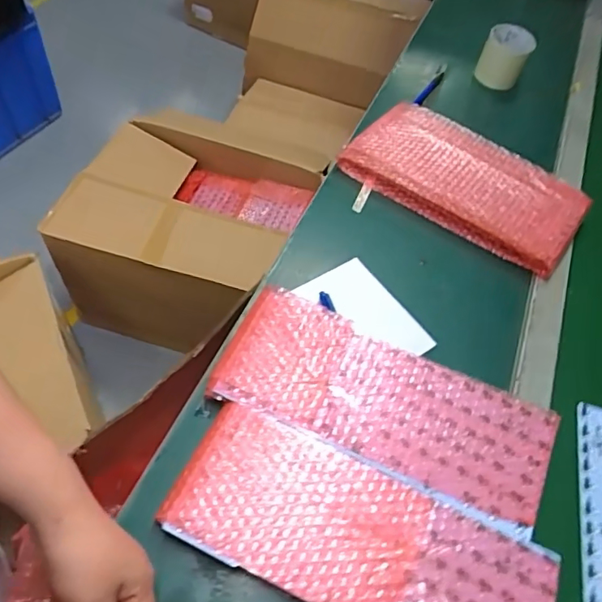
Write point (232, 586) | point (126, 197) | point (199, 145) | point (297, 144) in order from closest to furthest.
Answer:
point (232, 586), point (126, 197), point (199, 145), point (297, 144)

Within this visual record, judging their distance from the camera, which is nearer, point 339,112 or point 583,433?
point 583,433

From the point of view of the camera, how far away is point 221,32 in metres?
2.190

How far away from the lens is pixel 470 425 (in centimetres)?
48.6

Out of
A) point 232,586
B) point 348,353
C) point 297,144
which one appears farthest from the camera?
point 297,144

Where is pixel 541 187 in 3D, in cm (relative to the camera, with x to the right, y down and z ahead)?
(32.7, -15.4, 69.6)

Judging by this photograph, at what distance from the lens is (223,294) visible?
1074 millimetres

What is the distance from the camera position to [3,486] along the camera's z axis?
33.7cm

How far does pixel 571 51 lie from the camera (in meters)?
0.997

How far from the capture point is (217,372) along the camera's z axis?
50.5cm

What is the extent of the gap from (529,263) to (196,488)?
47.4 cm

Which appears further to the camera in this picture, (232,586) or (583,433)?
(583,433)

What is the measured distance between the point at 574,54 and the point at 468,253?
2.008 feet

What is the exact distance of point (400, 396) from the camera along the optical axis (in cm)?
49.2

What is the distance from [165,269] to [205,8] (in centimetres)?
159.8

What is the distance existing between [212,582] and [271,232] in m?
0.830

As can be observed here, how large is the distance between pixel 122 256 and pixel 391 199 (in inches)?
24.70

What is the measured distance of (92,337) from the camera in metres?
1.382

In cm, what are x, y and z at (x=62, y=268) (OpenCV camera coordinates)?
(-56.6, -7.8, 121.7)

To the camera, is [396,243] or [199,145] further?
[199,145]

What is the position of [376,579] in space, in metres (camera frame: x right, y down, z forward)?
(0.059, 0.220, 0.405)

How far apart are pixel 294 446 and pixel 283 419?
1.10 inches

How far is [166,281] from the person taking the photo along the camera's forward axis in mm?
1088
